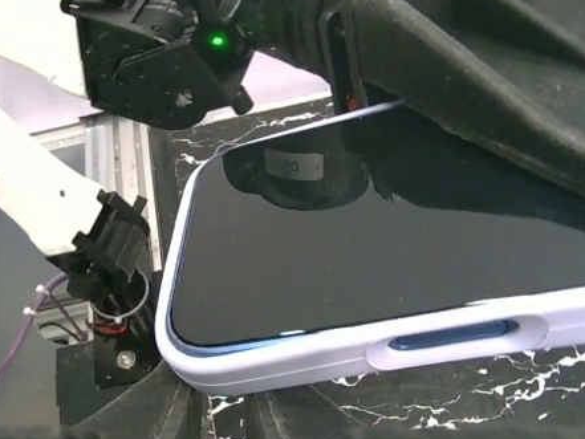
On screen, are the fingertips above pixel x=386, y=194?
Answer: no
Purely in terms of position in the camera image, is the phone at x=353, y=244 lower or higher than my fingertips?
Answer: higher
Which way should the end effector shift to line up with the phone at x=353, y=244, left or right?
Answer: right
